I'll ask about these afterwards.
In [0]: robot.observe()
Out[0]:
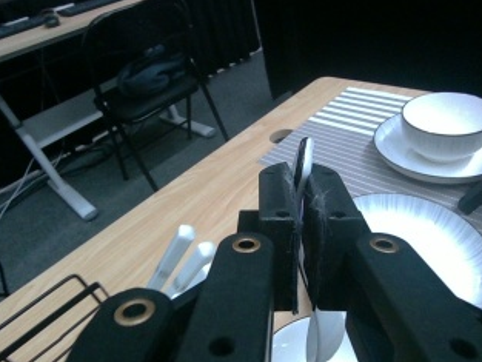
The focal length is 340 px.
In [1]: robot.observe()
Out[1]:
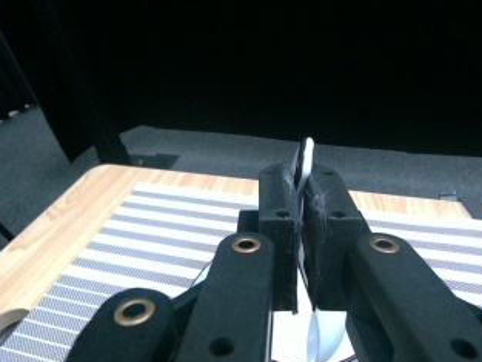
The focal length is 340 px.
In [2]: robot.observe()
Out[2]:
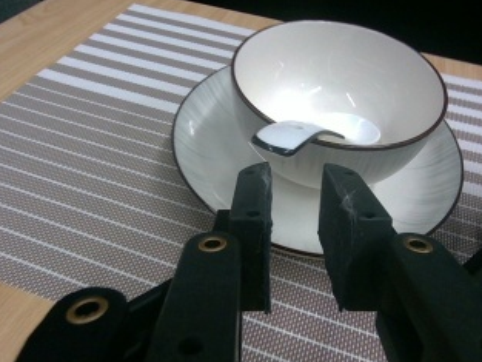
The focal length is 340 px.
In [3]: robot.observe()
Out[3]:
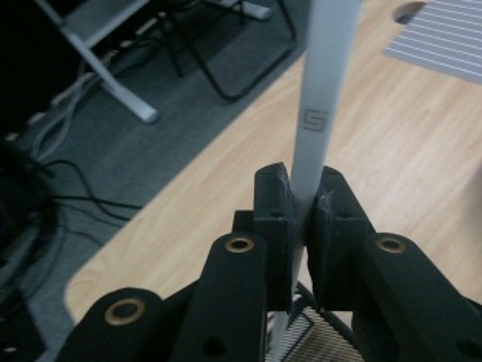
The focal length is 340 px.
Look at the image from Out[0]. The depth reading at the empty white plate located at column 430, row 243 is thirty-four centimetres.
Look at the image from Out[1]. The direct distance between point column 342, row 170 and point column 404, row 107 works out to thirty-three centimetres.
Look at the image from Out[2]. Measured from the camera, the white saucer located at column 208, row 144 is twenty-two centimetres away.
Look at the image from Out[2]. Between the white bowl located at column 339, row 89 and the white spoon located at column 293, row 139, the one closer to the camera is the white spoon.
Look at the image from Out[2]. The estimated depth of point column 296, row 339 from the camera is sixteen centimetres.
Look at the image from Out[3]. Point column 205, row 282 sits six centimetres from the camera.
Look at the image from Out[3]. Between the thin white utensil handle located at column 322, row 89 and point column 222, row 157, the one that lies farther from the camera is point column 222, row 157.
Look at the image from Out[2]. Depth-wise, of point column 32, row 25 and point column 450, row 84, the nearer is point column 450, row 84.
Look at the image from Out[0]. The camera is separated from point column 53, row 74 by one hundred eighty centimetres.
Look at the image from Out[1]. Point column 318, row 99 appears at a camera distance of one hundred twenty-three centimetres.
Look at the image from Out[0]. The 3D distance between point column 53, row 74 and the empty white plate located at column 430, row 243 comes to one hundred ninety-seven centimetres.
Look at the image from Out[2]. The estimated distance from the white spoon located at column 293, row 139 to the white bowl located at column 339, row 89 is twelve centimetres.
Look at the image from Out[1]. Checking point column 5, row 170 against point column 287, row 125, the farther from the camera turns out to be point column 5, row 170.
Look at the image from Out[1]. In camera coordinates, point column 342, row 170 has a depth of one hundred thirty-four centimetres.
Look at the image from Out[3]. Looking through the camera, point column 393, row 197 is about thirty-one centimetres away.
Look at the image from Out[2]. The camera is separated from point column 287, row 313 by seventeen centimetres.
